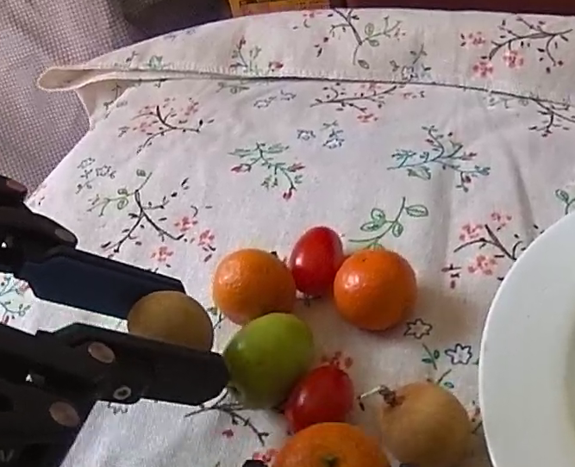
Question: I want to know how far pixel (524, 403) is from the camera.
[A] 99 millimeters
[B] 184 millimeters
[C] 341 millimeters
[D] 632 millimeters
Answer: [B] 184 millimeters

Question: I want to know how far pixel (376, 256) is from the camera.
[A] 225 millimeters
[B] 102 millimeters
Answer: [A] 225 millimeters

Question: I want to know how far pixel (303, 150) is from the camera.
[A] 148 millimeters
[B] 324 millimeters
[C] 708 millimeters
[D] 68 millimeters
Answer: [B] 324 millimeters

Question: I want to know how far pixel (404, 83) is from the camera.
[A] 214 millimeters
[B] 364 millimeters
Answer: [B] 364 millimeters

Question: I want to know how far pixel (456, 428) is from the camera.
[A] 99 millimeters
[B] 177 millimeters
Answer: [B] 177 millimeters

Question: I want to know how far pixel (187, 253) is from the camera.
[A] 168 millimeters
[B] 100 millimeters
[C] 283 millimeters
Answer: [C] 283 millimeters

